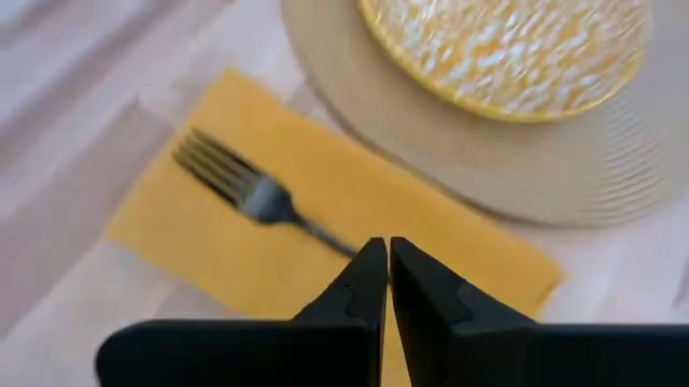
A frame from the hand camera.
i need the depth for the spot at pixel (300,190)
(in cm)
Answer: Roughly 20.3 cm from the viewpoint.
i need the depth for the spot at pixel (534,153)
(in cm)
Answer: Roughly 24.4 cm from the viewpoint.
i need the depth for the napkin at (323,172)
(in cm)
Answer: Roughly 20.7 cm from the viewpoint.
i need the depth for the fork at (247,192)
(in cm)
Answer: Roughly 19.8 cm from the viewpoint.
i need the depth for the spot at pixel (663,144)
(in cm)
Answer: Roughly 27.1 cm from the viewpoint.
